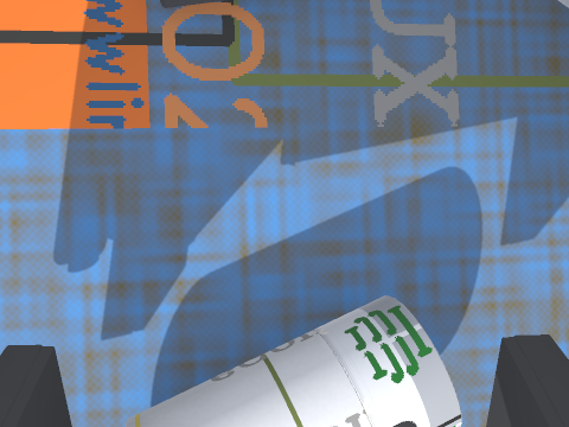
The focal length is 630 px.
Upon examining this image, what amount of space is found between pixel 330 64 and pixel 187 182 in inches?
1.44

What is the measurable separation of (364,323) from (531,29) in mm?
74

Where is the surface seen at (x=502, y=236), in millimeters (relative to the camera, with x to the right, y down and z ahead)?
(45, 5, 130)

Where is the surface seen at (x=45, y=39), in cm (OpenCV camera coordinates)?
(-4.4, -3.2, 11.4)

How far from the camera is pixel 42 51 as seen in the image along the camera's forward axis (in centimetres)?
11.4

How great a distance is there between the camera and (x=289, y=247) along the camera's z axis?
121 millimetres

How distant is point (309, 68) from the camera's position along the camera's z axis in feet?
0.404

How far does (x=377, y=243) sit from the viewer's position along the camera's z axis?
0.125 m

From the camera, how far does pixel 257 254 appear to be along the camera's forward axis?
120 mm

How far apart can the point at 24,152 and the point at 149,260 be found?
3.0 cm

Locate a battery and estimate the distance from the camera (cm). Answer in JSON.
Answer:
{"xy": [327, 381], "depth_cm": 9.8}

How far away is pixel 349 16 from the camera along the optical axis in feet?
0.411

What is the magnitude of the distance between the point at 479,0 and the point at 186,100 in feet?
0.211

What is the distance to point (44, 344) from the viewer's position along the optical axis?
0.112m

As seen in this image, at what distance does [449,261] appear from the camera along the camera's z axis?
127 millimetres
